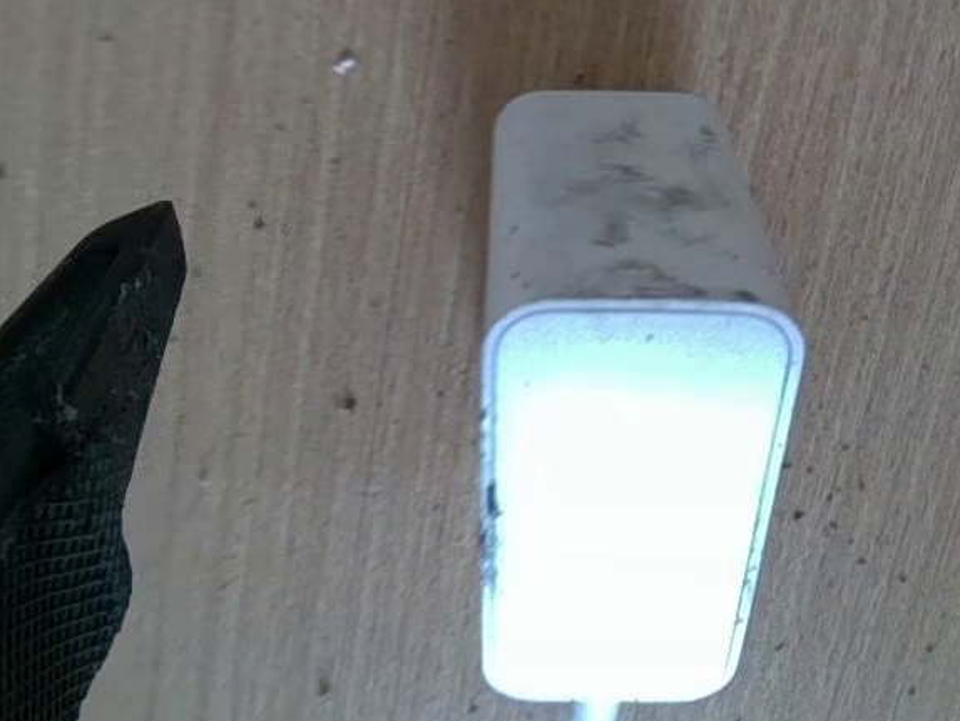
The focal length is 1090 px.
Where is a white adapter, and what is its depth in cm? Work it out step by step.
Position in the image: (644, 342)
Edge pixels: (484, 395), (794, 402)
Span in pixels = √((794 − 484)² + (402 − 395)²) = 310 px
Real span ≈ 3.0 cm
Depth = focal length × real span / span in pixels = 1090 × 3.0 / 310 = 10.5 cm
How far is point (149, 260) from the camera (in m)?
0.106
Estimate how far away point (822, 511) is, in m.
0.180
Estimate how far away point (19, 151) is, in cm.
17.4
